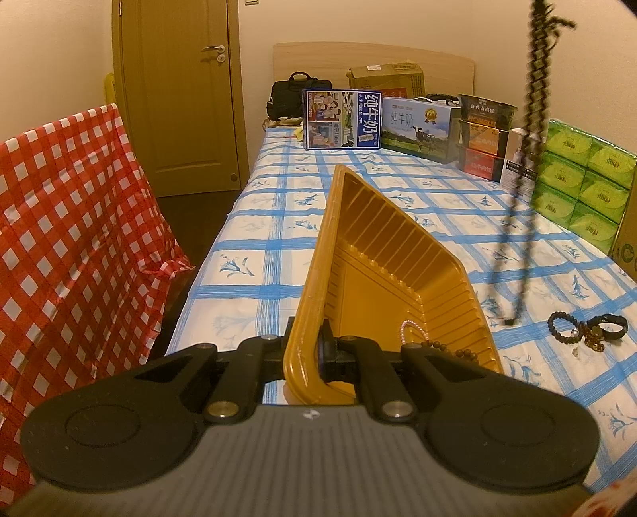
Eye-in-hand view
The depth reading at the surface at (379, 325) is 0.28 m.
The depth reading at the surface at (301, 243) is 0.48 m.
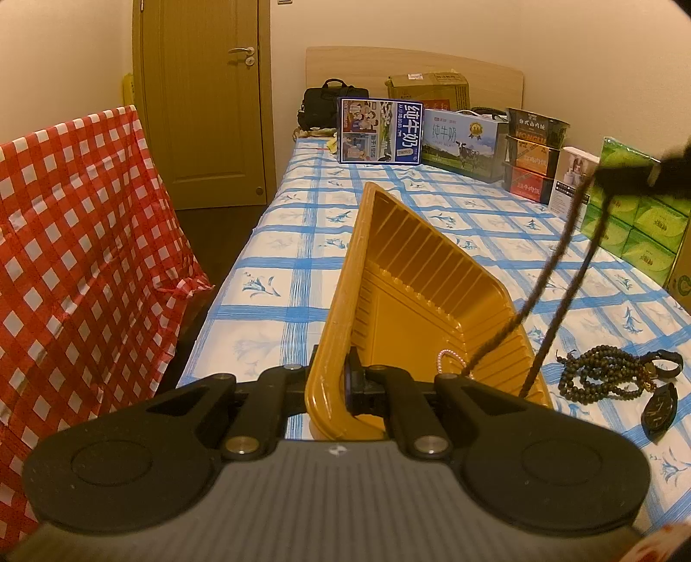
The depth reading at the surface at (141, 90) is 1.56 m.
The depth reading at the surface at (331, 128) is 1.58 m.
